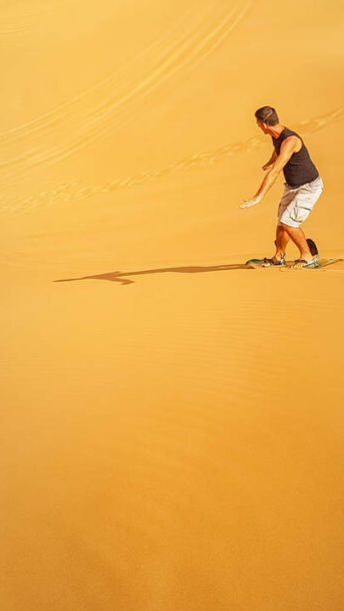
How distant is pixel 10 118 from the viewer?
514 inches

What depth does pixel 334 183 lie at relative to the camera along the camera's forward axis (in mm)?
8486

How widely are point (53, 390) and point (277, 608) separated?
228 centimetres

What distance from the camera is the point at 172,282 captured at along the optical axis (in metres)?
6.54

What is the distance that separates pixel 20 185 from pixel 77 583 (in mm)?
8949

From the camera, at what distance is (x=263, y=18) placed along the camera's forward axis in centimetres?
1372

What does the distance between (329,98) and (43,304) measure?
20.1 ft

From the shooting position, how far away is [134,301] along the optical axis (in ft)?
20.0

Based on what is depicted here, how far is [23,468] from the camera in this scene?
3664mm

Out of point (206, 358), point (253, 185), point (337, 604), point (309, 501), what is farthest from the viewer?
point (253, 185)

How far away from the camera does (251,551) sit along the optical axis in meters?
2.88

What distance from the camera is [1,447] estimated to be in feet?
12.9

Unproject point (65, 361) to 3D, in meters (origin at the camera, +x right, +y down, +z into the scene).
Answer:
(-0.70, 0.36, 5.00)

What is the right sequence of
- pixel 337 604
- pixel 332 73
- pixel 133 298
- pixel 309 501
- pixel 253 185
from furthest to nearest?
1. pixel 332 73
2. pixel 253 185
3. pixel 133 298
4. pixel 309 501
5. pixel 337 604

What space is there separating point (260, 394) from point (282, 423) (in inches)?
13.7

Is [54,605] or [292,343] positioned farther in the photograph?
[292,343]

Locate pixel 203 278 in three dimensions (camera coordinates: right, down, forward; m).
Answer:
(0.27, -0.24, 6.54)

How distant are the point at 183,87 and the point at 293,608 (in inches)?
418

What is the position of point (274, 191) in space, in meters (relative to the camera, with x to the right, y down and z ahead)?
(1.23, -1.37, 8.88)

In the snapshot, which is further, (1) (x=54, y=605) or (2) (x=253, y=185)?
(2) (x=253, y=185)

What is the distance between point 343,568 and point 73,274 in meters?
5.21

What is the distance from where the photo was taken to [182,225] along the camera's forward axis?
8.52m

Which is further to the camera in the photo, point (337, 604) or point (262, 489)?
point (262, 489)
